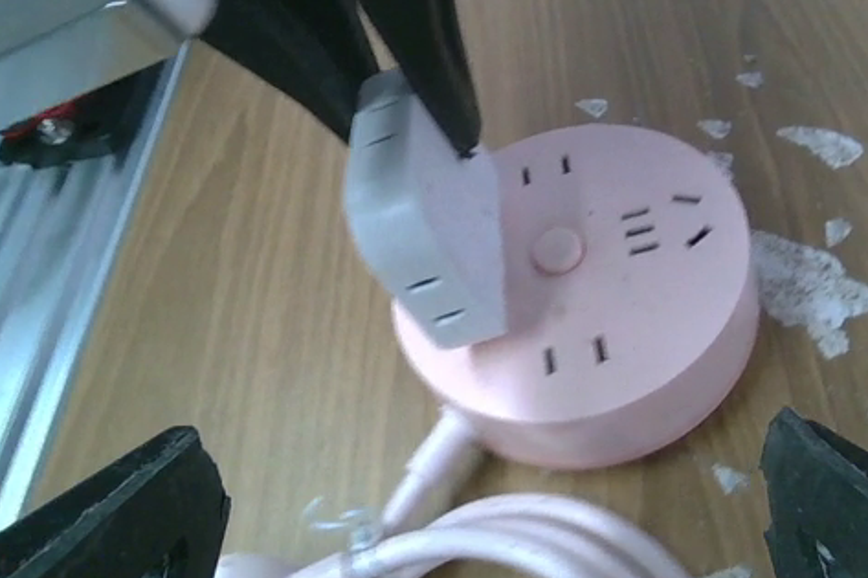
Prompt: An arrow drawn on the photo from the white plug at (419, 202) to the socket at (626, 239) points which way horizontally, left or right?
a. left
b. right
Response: b.

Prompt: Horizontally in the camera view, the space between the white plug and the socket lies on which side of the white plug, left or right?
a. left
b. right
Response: b.

